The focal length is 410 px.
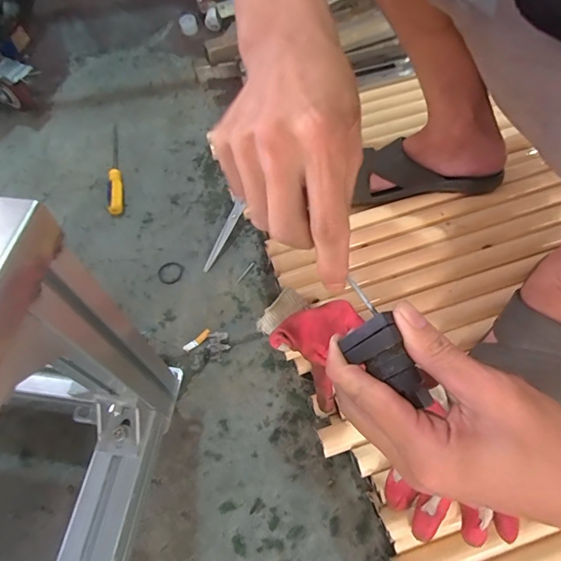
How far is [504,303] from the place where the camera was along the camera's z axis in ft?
1.571

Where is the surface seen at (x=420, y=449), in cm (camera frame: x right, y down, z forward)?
(6.5, 7.8, 19.0)

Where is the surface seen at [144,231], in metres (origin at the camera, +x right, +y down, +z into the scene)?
(-0.205, -0.074, 0.619)

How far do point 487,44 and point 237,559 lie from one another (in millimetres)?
557

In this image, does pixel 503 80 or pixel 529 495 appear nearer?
pixel 529 495

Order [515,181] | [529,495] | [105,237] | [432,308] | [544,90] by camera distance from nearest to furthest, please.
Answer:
[529,495] → [544,90] → [432,308] → [515,181] → [105,237]

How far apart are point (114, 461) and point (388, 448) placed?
230mm

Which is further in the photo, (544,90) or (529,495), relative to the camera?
(544,90)

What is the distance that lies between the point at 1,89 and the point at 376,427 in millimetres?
835

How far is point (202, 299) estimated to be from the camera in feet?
1.849

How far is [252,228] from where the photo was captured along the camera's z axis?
609mm

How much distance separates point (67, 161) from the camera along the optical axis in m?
0.702

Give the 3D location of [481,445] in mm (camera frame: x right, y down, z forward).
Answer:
(92, 75, 187)

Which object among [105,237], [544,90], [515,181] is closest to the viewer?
[544,90]

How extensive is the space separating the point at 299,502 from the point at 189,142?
58.3 centimetres

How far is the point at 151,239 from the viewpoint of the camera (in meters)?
0.611

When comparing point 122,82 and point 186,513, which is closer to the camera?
point 186,513

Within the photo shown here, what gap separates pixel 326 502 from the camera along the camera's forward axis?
0.428 m

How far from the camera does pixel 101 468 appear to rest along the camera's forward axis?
1.065ft

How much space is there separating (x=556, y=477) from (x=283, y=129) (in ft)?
0.648

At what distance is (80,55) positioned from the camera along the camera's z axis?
2.845 ft

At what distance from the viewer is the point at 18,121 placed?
0.755 metres

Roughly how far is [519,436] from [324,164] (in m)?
0.153
